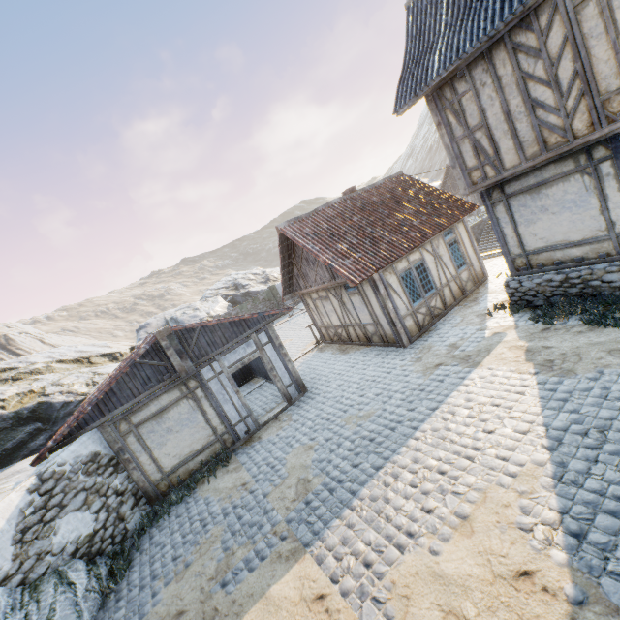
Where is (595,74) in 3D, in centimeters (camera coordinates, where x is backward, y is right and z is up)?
(-608, 559, 463)

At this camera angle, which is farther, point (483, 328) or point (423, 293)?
point (423, 293)

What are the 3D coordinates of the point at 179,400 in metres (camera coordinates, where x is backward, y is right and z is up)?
(-9.55, -4.01, -2.79)

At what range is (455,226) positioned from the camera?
1287 cm

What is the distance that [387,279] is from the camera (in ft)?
35.9

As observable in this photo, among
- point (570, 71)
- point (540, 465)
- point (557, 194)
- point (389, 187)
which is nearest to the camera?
point (540, 465)

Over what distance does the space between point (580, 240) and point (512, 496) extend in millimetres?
6907

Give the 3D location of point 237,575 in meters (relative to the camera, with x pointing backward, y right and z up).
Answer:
(-5.68, -1.32, -4.87)

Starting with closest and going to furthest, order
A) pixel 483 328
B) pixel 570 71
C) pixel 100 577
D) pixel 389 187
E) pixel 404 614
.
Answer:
pixel 404 614
pixel 570 71
pixel 100 577
pixel 483 328
pixel 389 187

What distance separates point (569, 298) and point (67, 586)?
548 inches

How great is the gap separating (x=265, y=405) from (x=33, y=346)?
151 feet

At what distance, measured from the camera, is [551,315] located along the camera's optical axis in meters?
8.20

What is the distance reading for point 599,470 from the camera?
14.6 feet

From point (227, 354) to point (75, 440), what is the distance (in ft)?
14.8

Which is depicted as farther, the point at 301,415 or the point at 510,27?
the point at 301,415

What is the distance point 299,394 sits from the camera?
11398mm

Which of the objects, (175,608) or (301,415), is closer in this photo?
(175,608)

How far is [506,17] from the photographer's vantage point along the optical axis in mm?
6262

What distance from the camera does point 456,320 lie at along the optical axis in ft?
37.0

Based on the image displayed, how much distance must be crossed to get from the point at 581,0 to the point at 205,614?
12882 millimetres

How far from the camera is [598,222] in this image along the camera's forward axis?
7.58 meters

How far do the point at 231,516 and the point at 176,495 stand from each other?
8.98ft

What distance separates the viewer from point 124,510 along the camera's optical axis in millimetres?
8359
